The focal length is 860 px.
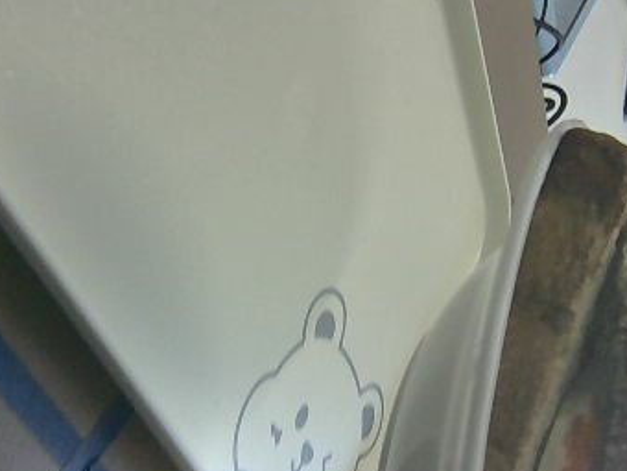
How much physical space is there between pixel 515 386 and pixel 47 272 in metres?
0.140

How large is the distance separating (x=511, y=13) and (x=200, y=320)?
12.28 inches

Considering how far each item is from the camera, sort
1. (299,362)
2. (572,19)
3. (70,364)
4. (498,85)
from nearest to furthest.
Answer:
(70,364)
(299,362)
(498,85)
(572,19)

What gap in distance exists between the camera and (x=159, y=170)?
27.2 cm

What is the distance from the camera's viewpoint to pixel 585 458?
5.88 inches

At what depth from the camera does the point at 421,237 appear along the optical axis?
1.444 feet

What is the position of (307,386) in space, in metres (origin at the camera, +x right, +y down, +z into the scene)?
(-0.003, 0.064, 0.363)

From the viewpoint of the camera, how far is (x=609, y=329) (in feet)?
0.525

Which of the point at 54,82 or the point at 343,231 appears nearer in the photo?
the point at 54,82

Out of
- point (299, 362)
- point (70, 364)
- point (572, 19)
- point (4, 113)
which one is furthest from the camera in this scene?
point (572, 19)

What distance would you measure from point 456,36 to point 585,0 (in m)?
0.346

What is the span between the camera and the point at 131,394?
274 mm

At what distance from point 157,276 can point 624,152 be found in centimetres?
15.5

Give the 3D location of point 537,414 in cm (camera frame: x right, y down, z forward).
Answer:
(4.0, 3.2, 15.1)

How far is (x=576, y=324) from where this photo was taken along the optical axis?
15.9 centimetres

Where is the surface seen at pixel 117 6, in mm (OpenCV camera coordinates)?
(-56, -65, 250)

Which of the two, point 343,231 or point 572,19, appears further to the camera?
point 572,19

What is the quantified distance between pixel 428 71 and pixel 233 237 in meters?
0.167

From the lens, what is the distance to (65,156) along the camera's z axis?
0.240 meters

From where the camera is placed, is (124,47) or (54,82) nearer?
(54,82)

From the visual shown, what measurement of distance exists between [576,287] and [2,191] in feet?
0.474

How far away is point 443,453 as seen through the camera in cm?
14.9

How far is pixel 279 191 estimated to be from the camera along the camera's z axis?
329 millimetres
